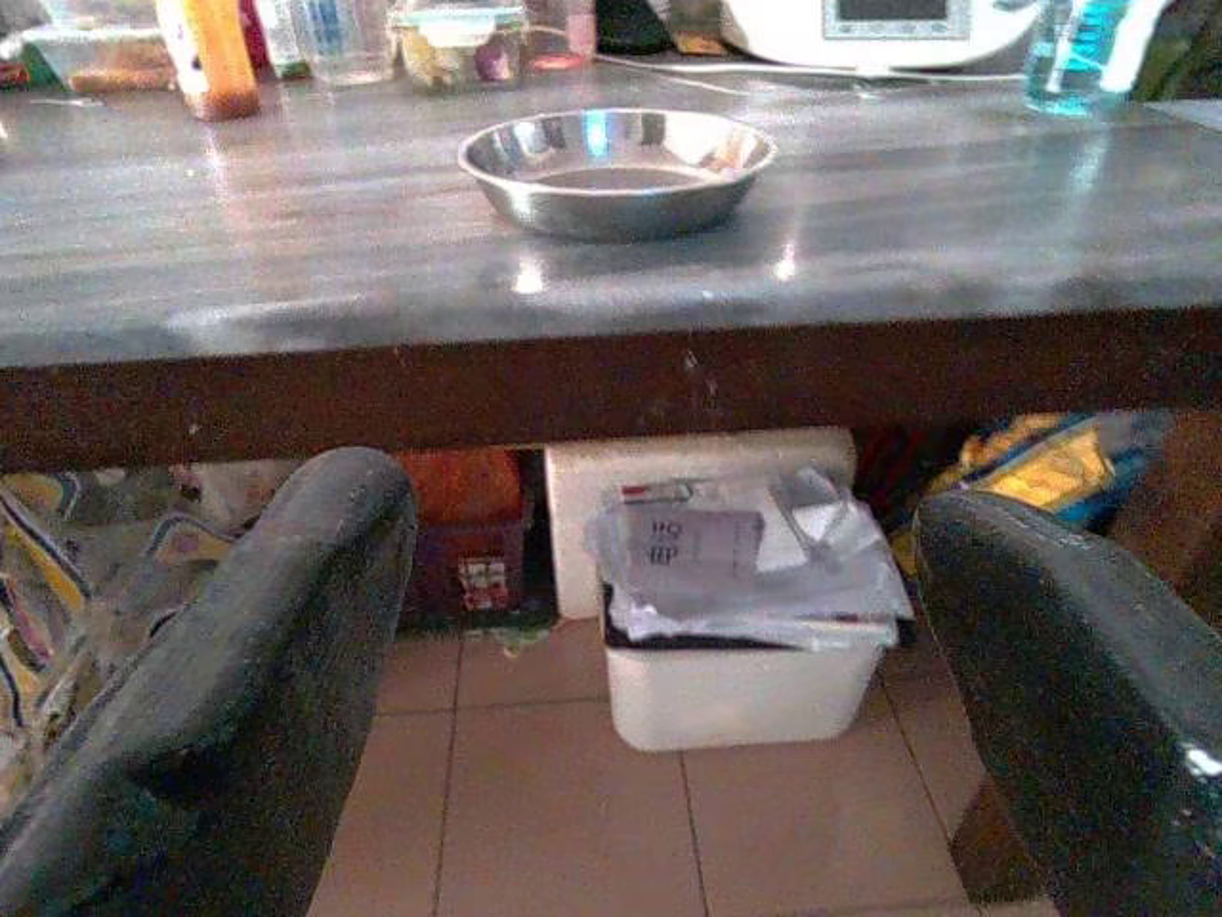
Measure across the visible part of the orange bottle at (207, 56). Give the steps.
True size ≈ 5.0 cm
Edge pixels: (174, 64), (244, 48)
Apparent size = √((244 - 174)² + (64 - 48)²) = 72 px
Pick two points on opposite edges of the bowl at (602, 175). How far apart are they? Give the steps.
True size ≈ 12.6 cm
Edge pixels: (474, 175), (755, 175)
Apparent size = 755 - 474 = 281 px
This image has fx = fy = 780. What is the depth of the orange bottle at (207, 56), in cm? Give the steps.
Depth = focal length × true size / apparent size = 780 × 5.0 / 72 = 54.2 cm
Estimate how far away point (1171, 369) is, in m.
0.363
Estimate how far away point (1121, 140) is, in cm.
50.0
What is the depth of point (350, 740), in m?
0.079
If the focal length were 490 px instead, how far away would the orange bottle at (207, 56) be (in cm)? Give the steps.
Depth = focal length × true size / apparent size = 490 × 5.0 / 72 = 34.0 cm
